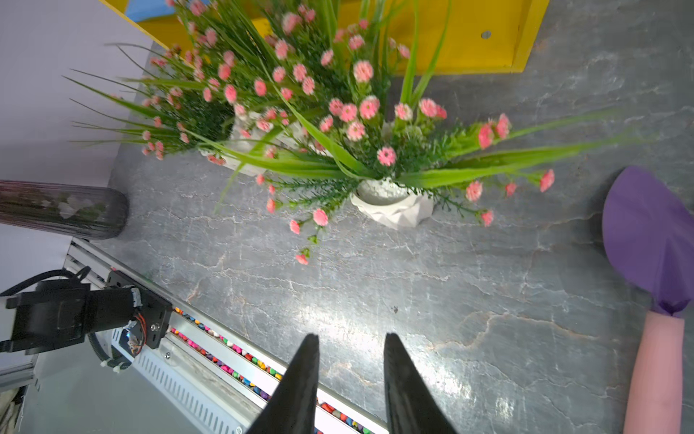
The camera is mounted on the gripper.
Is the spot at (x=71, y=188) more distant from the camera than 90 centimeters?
no
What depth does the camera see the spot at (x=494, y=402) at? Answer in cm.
22.3
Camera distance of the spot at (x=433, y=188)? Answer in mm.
154
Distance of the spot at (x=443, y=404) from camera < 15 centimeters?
no
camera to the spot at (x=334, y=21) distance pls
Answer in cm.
17.1
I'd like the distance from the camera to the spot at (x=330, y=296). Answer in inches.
11.9
